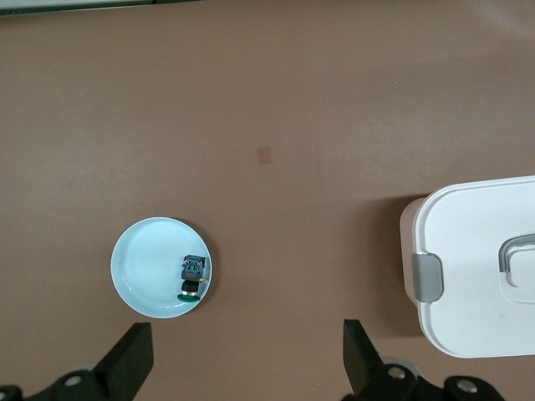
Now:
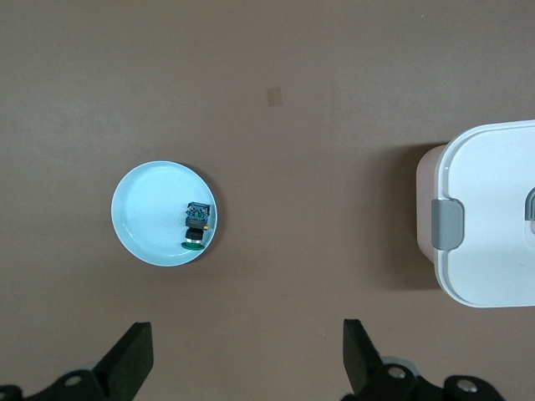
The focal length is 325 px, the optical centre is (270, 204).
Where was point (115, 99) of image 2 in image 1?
[117, 161]
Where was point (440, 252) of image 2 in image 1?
[422, 304]
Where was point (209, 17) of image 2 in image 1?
[203, 86]
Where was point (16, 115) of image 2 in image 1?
[25, 177]
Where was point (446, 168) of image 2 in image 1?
[422, 224]
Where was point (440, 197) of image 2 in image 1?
[418, 251]
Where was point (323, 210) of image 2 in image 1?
[314, 261]
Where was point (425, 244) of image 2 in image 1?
[410, 293]
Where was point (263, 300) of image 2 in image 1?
[258, 350]
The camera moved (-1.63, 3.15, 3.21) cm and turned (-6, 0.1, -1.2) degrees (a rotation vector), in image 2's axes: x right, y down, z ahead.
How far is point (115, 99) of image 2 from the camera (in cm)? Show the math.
Same point in image 1: (117, 161)
Lens distortion: small
Corrected for the turn = (117, 161) rotated by (6, -0.1, 1.2) degrees = (115, 122)
Disparity in y = 122 - 99 = 23 px
Pixels from centre = 122 - 204 = -82 px
Depth = (focal length * move down - pixels from centre * move ahead) / disparity = (325 * 3.15 - (-82) * 3.21) / 23 = (1023.75 - (-263.22)) / 23 = 1286.97 / 23 = 56.0 cm
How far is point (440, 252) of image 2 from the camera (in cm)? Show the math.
Same point in image 1: (422, 304)
Lens distortion: small
Corrected for the turn = (422, 304) rotated by (6, -0.1, 1.2) degrees = (416, 271)
Disparity in x = 416 - 440 = -24 px
Pixels from centre = 416 - 270 = 146 px
Depth = (focal length * move right - pixels from centre * move ahead) / disparity = (325 * (-1.63) - 146 * 3.21) / (-24) = (-529.75 - 468.66) / (-24) = -998.41 / (-24) = 41.6 cm
